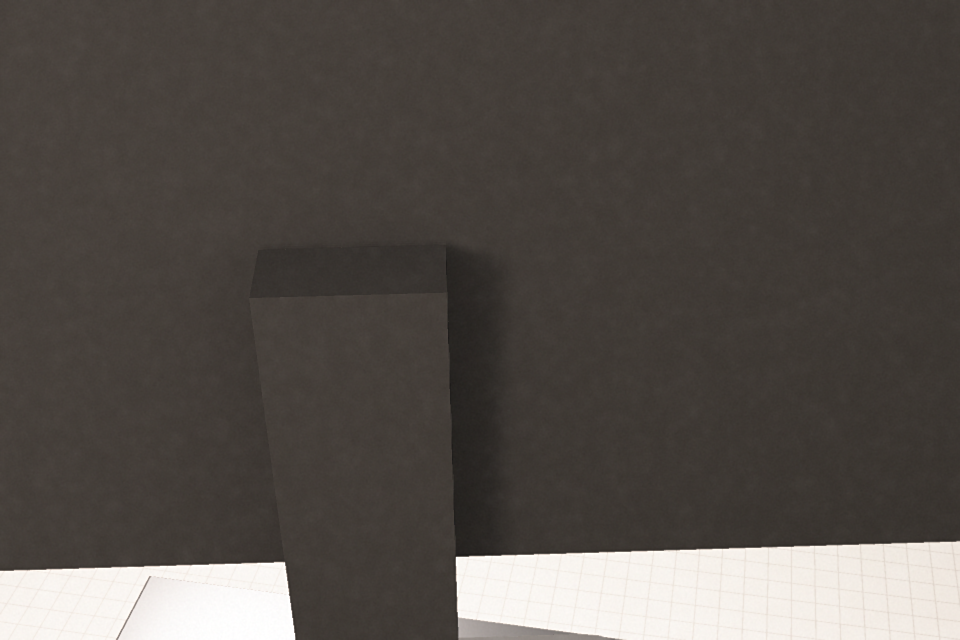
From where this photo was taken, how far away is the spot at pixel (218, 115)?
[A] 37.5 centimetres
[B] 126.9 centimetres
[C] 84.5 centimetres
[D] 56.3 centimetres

[A]

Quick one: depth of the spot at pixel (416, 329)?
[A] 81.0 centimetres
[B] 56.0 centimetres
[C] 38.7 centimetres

[C]

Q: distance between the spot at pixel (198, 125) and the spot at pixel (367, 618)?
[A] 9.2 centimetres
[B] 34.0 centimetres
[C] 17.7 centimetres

[C]

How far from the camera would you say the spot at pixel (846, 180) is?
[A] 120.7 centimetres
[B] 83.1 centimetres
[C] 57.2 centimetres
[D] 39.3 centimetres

[D]

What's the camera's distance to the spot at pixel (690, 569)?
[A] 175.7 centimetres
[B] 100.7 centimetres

[A]

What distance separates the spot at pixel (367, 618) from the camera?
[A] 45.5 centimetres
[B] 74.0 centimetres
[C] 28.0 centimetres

[A]

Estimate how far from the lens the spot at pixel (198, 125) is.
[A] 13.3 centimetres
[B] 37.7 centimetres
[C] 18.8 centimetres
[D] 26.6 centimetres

[B]

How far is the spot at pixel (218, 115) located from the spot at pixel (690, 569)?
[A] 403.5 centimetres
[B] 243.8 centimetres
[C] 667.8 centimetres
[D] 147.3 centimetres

[D]

